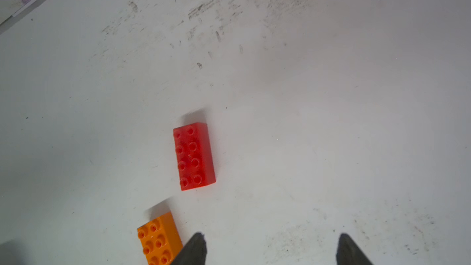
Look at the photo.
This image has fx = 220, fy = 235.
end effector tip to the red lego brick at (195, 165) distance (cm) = 16.0
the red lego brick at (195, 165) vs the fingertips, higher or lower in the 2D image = higher
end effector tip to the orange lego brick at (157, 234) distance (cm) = 19.8
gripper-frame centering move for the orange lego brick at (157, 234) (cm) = left: 11.9 / down: 12.3
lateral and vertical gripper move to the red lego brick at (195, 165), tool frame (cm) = left: 7.7 / down: 5.8
